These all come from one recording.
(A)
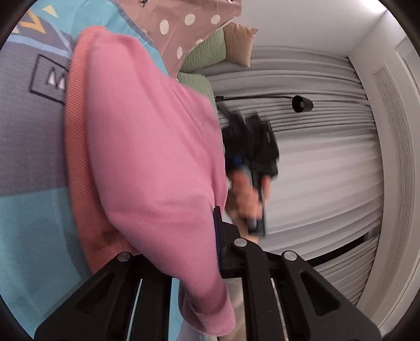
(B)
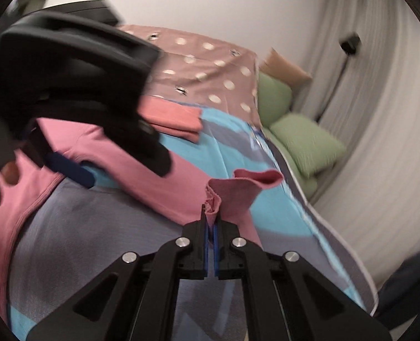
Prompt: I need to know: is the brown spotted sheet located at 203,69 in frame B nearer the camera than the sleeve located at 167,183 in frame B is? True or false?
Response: false

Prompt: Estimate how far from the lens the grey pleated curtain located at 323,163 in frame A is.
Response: Depth: 1.040 m.

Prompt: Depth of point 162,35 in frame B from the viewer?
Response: 0.845 m, roughly.

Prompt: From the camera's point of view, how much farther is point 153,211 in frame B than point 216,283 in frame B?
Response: 0.036 m more distance.

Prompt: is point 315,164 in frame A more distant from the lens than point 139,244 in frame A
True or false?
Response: true

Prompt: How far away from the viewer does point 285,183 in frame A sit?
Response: Estimated at 1.093 m.

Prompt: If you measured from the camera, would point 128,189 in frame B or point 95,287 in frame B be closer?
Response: Going with point 95,287 in frame B.

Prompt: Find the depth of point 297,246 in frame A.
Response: About 1.081 m from the camera.

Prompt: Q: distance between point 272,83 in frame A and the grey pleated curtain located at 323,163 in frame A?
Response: 0.746 m or so.

